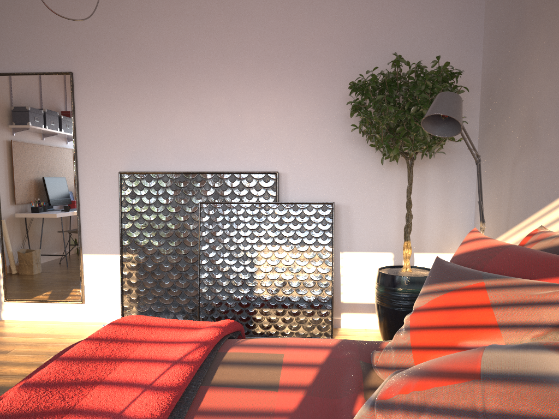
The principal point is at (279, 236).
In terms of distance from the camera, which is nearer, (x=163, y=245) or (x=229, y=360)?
(x=229, y=360)

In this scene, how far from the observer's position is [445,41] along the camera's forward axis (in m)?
3.55

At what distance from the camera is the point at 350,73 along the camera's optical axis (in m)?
3.63

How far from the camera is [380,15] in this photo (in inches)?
140

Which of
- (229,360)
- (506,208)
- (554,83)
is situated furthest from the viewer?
(506,208)

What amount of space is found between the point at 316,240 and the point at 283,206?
361 millimetres

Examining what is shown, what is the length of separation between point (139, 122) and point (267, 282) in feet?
5.29

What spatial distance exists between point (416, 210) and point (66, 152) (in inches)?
110

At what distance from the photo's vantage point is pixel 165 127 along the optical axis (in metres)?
3.79

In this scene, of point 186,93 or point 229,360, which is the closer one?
point 229,360

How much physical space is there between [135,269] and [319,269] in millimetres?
1451

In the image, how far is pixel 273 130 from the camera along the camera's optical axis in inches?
147

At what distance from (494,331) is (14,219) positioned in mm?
3805

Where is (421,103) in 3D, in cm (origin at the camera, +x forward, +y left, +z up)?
(300, -88, 83)

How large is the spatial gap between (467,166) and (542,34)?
3.91ft

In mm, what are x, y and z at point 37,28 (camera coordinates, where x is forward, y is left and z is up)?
(3770, 1884, 1623)

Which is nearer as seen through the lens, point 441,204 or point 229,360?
point 229,360

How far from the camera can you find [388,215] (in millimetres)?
3734

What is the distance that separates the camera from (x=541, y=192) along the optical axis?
259 centimetres

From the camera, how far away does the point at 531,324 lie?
4.56ft

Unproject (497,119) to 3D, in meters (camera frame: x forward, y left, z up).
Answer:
(3.24, -1.46, 0.78)

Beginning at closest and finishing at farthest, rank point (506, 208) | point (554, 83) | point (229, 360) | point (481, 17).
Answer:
point (229, 360), point (554, 83), point (506, 208), point (481, 17)

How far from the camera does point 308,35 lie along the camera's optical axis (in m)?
3.62
